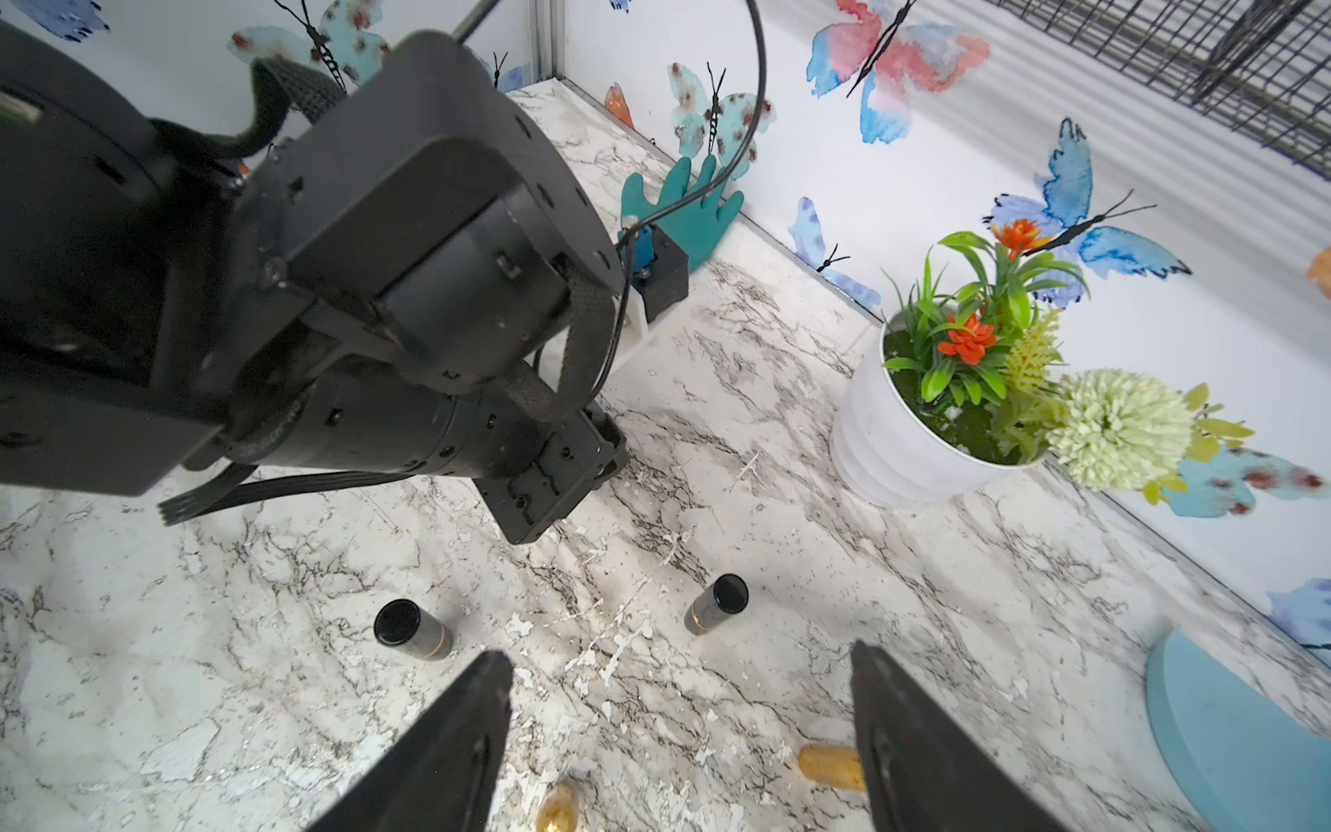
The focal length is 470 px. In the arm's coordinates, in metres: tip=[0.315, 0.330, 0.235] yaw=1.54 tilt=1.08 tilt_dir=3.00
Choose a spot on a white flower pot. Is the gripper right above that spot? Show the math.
White flower pot: pixel (898, 466)
Where the gripper would land: (597, 728)
Gap right in the picture ≈ 0.184 m
Gap up in the picture ≈ 0.140 m
Picture right, in the arm's axes = (cos(yaw), sin(yaw)) = (cos(1.54), sin(1.54)) = (0.031, 1.000)
Picture up, in the arm's axes = (-sin(yaw), cos(yaw)) = (-1.000, 0.031)
Move = gap right * picture right + gap up * picture up = 0.184 * (0.031, 1.000) + 0.140 * (-1.000, 0.031) = (-0.134, 0.188) m
New position = tip + move = (0.315, 0.330) + (-0.134, 0.188) = (0.181, 0.518) m
Distance to move = sqrt((-0.134)^2 + 0.188^2) = 0.231 m
Lined up (within 0.02 m)? 0.231 >= 0.02, so no
